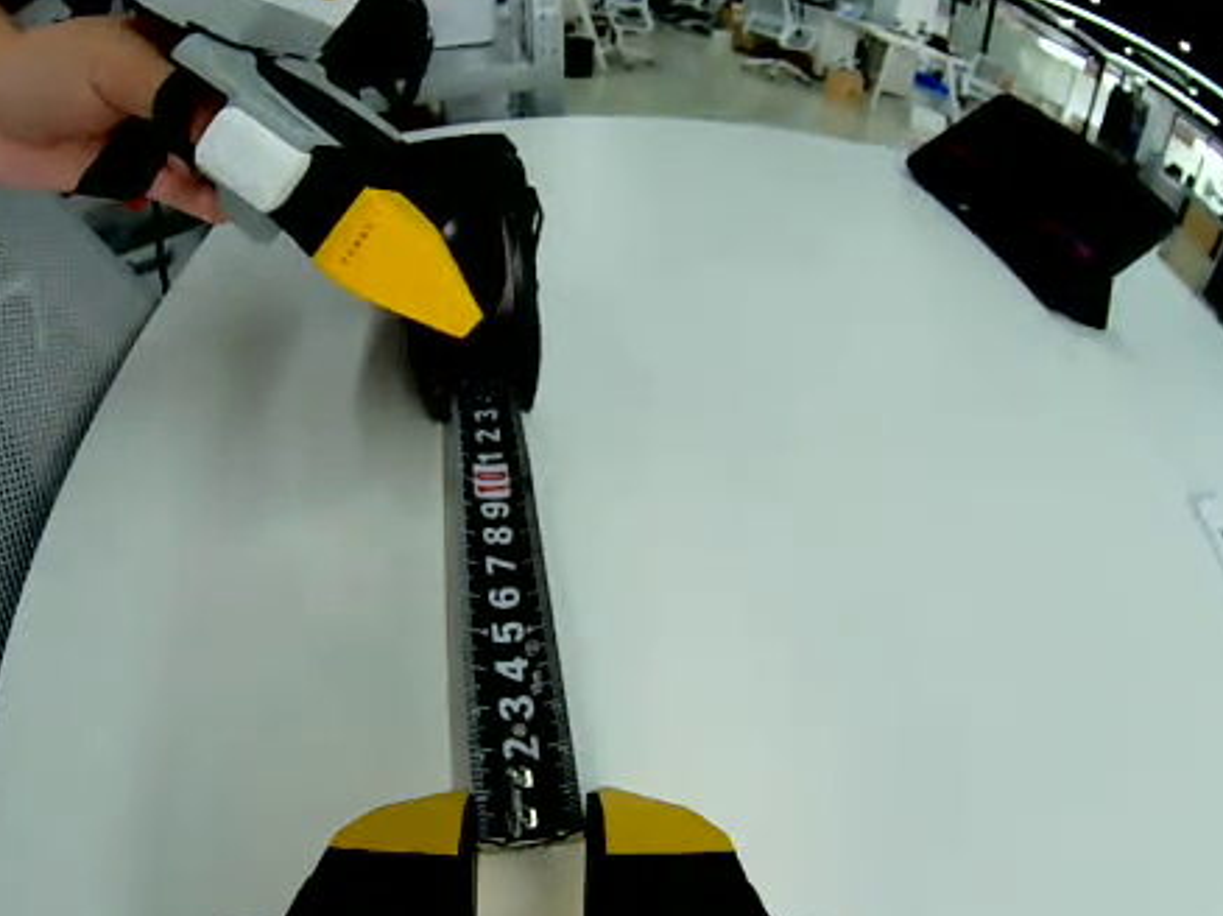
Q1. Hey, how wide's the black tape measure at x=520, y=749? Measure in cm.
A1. Looks like 2.5 centimeters.

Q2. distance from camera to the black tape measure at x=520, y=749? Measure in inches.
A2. I'd estimate 4.7 inches.

